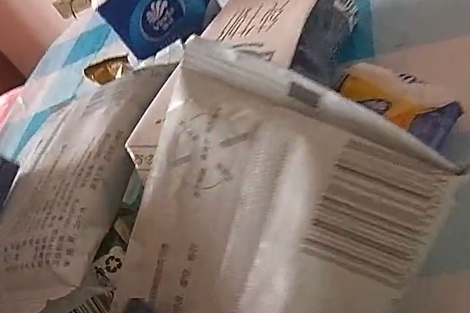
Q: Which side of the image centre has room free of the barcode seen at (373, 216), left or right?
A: left
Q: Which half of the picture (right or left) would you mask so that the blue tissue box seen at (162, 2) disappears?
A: left
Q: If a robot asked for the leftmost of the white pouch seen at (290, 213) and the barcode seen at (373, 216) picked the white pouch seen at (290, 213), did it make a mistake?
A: no
